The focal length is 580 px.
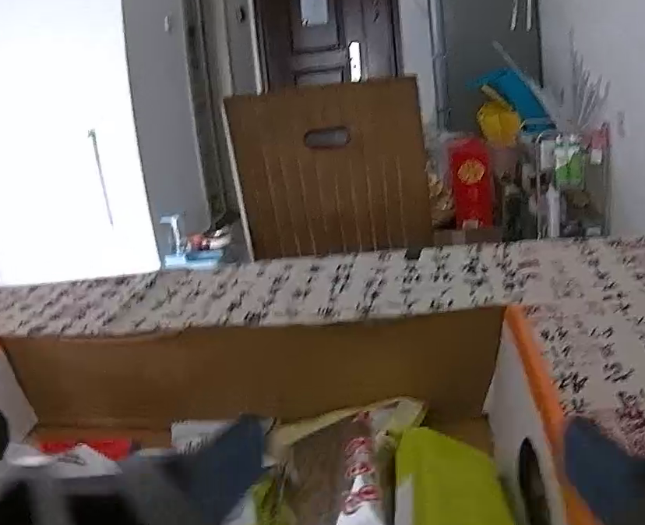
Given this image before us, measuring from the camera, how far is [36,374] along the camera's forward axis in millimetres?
341

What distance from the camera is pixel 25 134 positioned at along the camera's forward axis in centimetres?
267.1

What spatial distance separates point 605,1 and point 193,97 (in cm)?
248.9

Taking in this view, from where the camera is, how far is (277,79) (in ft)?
14.870

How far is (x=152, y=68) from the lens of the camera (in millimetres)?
2813

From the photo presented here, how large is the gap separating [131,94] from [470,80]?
165.6cm

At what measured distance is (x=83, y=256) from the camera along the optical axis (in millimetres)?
2861

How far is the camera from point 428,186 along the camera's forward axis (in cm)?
112.7

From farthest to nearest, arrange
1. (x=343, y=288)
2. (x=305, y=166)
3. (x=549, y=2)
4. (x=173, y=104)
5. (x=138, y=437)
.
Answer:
(x=173, y=104) > (x=549, y=2) > (x=305, y=166) > (x=343, y=288) > (x=138, y=437)

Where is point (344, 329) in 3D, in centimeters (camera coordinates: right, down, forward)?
(1.1, 3.4, 29.4)

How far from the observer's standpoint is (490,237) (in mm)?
1776

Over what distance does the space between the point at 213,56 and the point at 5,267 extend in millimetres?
1956

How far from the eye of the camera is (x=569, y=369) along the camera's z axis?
13.24 inches

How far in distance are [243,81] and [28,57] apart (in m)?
1.905

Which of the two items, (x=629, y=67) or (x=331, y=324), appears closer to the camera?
(x=331, y=324)

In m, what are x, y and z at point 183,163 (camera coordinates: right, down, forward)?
(-0.795, -0.556, 3.197)

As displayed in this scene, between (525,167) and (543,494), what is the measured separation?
195.0cm

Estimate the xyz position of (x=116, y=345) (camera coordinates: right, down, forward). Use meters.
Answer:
(-0.121, 0.046, 0.322)

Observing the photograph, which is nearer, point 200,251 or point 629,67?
point 629,67

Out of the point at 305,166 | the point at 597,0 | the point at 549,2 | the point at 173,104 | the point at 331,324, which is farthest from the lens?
the point at 173,104

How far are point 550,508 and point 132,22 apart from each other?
9.486ft

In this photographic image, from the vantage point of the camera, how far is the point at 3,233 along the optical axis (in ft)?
9.435

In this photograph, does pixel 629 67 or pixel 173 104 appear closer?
pixel 629 67
